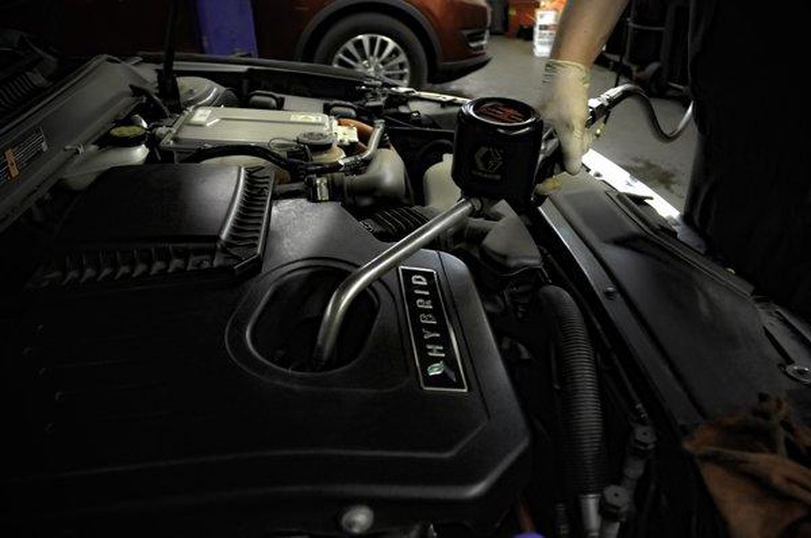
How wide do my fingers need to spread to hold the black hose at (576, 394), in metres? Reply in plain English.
To grasp the black hose at (576, 394), the gripper must open about 0.04 meters.

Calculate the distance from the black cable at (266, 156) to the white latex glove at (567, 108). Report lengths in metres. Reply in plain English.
A straight line from the black cable at (266, 156) to the white latex glove at (567, 108) would be 0.48 meters long.

